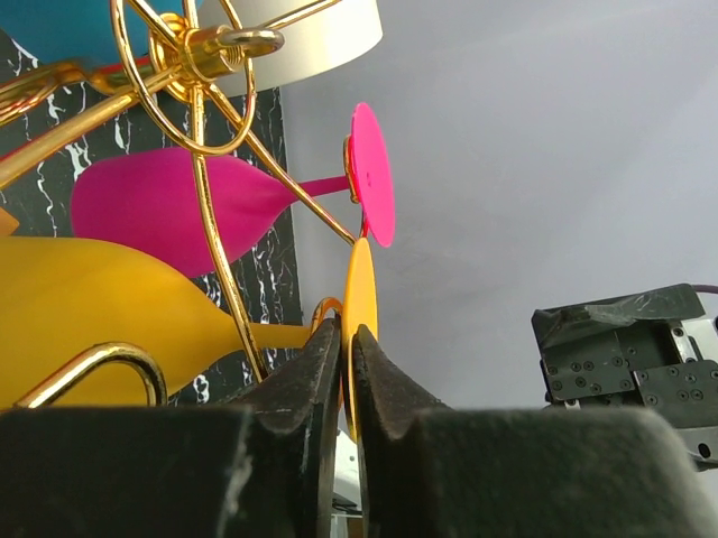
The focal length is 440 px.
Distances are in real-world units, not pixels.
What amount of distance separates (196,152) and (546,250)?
0.641 meters

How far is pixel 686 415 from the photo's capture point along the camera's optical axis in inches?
10.49

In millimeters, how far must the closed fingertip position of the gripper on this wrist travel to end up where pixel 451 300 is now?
617

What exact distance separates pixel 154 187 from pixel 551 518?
23.9cm

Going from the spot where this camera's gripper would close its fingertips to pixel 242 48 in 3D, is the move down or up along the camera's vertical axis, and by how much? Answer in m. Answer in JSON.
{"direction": "up", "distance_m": 0.080}

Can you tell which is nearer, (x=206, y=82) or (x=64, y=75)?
(x=206, y=82)

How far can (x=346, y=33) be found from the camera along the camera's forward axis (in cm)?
43.6

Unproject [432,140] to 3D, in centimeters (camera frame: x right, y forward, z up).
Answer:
(13.4, 71.9, 21.6)

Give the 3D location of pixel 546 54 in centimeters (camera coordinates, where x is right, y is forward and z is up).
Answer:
(28.5, 63.3, 31.7)

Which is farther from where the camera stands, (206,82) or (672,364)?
(672,364)

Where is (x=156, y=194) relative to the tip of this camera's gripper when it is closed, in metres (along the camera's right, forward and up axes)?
(-0.099, 0.078, 0.059)

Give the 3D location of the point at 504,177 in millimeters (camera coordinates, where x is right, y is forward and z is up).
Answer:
(238, 679, 147)

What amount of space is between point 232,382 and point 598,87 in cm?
66.2

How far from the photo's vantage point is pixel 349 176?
0.673 feet

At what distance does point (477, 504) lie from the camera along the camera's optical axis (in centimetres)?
2.9

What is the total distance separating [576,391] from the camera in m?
0.285

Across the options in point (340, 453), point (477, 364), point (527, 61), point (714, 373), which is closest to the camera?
point (714, 373)

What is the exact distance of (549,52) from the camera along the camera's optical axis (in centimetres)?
63.1

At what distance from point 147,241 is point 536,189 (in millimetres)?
590

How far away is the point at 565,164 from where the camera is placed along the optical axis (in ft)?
2.096

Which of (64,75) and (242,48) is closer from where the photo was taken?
(242,48)

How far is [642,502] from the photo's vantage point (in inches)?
1.14

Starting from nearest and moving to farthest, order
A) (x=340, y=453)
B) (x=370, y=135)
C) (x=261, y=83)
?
(x=370, y=135)
(x=261, y=83)
(x=340, y=453)

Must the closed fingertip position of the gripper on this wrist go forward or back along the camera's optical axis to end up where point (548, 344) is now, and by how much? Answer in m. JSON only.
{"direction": "forward", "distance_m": 0.137}

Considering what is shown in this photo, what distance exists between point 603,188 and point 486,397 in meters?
0.374

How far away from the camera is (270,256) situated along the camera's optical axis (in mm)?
723

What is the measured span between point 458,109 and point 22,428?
74.2cm
